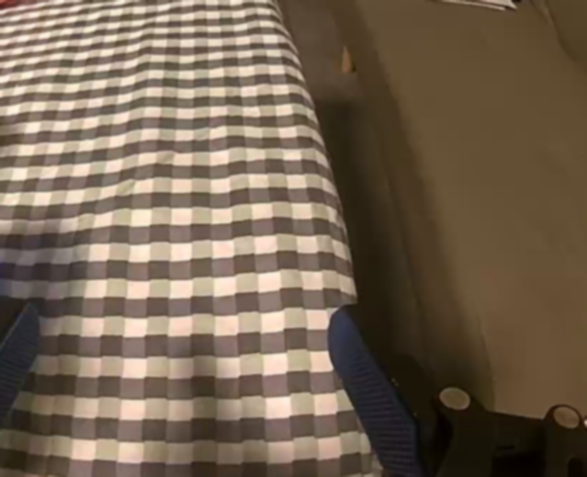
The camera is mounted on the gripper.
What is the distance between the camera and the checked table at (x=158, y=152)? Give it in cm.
Roughly 22.8 cm.
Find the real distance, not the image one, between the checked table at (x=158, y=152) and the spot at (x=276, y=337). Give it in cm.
Roughly 11.9 cm.
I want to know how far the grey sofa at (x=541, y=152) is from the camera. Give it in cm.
Roughly 56.5 cm.
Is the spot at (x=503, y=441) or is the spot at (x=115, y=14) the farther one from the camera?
The spot at (x=115, y=14).
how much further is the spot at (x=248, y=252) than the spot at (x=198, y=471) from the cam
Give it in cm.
Roughly 4.8 cm.
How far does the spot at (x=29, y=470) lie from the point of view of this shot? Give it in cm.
Roughly 14.1 cm.
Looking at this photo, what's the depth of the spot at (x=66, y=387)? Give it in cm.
Roughly 16.3 cm.
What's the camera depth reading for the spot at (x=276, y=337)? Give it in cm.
Roughly 18.6 cm.
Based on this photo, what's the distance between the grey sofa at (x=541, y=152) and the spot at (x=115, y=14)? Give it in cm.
Roughly 58.2 cm.
